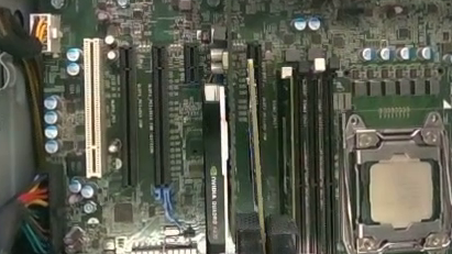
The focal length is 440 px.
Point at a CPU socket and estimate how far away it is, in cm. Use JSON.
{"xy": [400, 194], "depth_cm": 28.8}
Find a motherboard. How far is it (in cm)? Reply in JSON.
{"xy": [401, 22], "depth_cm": 29.7}
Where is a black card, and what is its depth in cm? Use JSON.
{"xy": [217, 161], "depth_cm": 21.6}
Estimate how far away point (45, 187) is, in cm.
25.4
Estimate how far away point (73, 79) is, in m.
0.27
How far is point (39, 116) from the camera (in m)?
0.27
